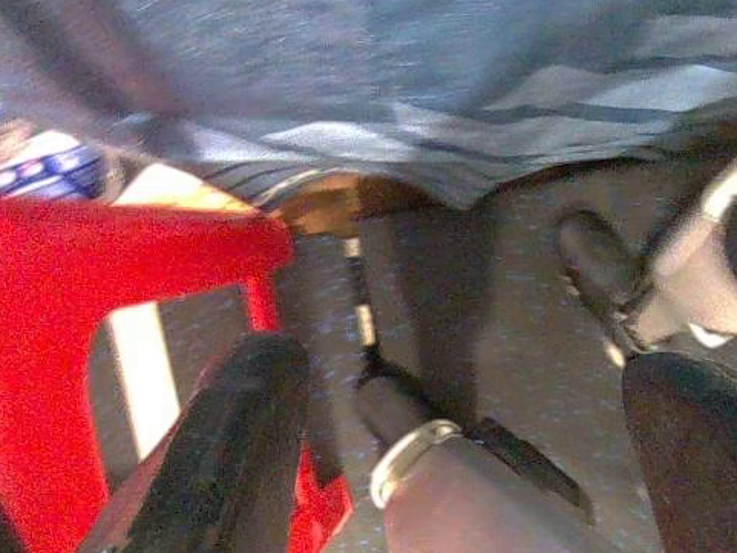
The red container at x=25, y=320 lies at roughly 11 in from the camera.
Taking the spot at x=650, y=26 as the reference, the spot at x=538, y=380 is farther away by 16 in.
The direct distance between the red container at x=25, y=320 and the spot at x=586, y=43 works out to 11 in.
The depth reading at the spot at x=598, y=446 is 27 in.
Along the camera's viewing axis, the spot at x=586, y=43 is 11 in out.
